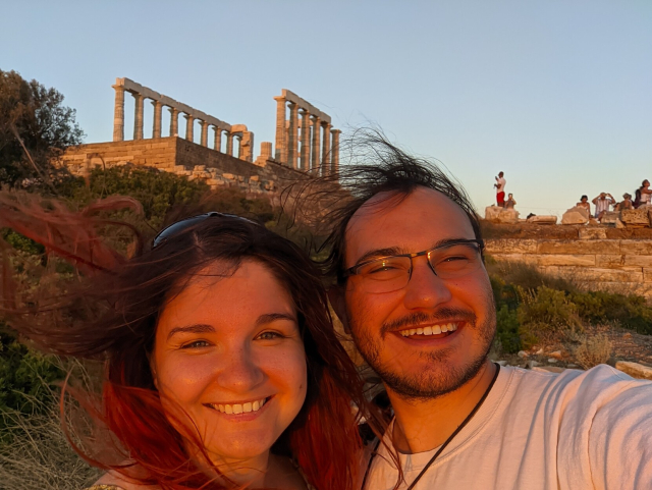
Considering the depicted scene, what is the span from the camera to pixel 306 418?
2059 mm

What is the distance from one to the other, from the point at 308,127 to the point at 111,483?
1351 inches

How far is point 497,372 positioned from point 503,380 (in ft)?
0.20

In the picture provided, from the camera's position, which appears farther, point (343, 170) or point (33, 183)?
point (33, 183)

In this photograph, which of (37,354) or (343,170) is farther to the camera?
(37,354)

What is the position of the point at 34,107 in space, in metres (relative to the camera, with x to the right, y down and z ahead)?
(-8.58, -4.04, 14.84)

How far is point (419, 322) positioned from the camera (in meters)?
1.77

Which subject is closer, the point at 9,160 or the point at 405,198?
the point at 405,198

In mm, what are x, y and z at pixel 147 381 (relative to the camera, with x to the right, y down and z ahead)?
(-642, 490, 1812)

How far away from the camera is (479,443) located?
161 centimetres

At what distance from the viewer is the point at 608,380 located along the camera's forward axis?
1.48 metres

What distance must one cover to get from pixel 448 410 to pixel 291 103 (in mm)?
32216

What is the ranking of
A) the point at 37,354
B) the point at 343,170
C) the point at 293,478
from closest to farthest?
the point at 293,478 < the point at 343,170 < the point at 37,354

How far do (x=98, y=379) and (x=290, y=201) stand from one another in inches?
106

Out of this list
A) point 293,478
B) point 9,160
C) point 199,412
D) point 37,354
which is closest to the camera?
point 199,412

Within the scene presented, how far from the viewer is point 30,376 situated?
4824mm

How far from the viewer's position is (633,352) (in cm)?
680

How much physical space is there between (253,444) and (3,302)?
1015 millimetres

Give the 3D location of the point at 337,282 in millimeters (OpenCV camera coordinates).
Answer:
(50, 161, 2152)

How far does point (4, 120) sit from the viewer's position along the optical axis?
44.4ft

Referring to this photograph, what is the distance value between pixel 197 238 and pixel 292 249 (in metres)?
0.37

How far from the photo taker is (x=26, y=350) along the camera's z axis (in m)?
5.27

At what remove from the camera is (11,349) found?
5.10 meters
